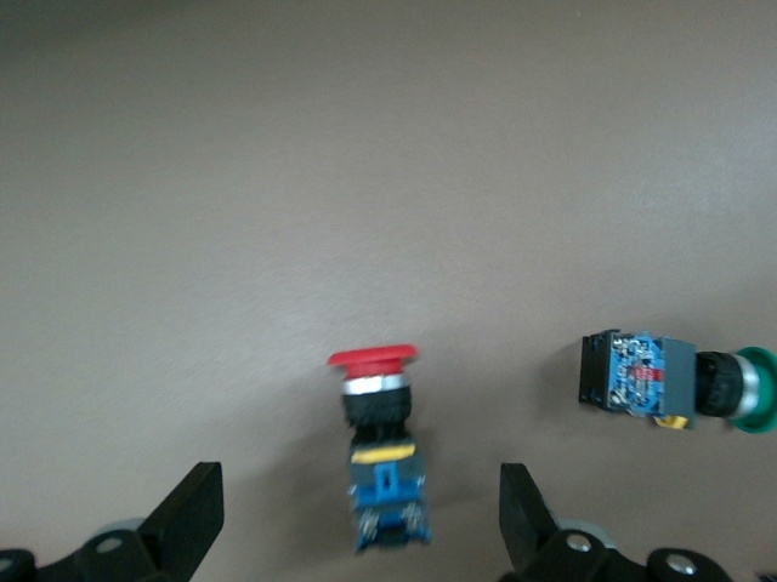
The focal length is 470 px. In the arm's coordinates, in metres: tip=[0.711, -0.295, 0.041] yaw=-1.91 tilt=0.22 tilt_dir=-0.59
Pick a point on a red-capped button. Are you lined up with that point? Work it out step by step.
Red-capped button: pixel (378, 455)
Where the gripper would land: (363, 462)
Error right in the picture: about 0.007 m
Error up in the picture: about 0.002 m
Picture right, in the arm's axes = (cos(yaw), sin(yaw)) = (cos(-1.91), sin(-1.91)) = (-0.333, -0.943)
Picture up, in the arm's axes = (-sin(yaw), cos(yaw)) = (0.943, -0.333)
Move = error right * picture right + error up * picture up = 0.007 * (-0.333, -0.943) + 0.002 * (0.943, -0.333) = (0.000, -0.007) m
New position = tip + move = (0.711, -0.295) + (0.000, -0.007) = (0.711, -0.302) m
Distance to move = sqrt(0.000^2 + (-0.007)^2) = 0.007 m
Lined up (within 0.02 m)? 0.007 < 0.02, so yes
